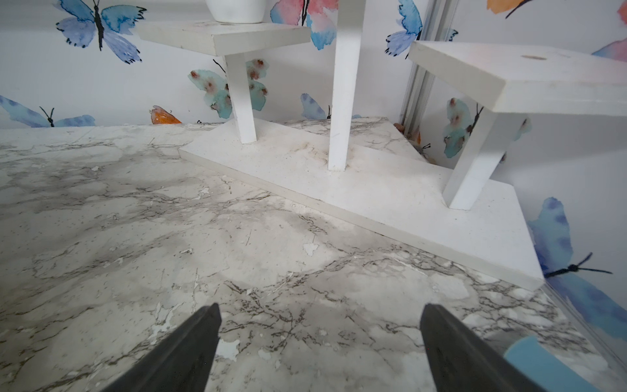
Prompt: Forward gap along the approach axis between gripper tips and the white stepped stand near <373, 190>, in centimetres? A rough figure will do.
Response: Something like 19 centimetres.

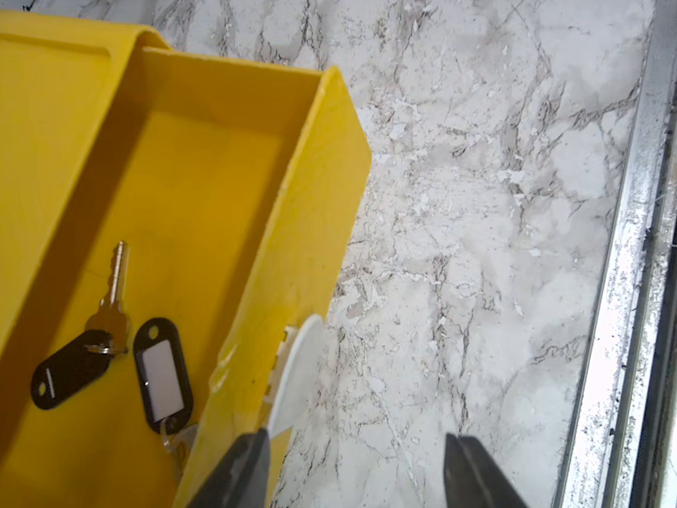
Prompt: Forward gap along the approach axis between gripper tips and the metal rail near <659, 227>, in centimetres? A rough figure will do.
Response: Something like 20 centimetres.

